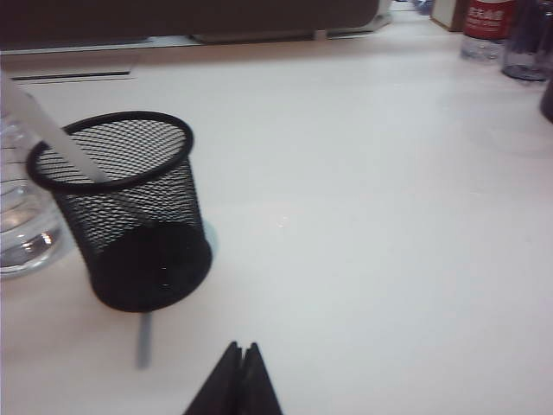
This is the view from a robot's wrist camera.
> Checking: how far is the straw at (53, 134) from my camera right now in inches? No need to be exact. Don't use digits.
Six inches
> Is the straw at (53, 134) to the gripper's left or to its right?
Left
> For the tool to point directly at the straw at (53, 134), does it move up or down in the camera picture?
Up
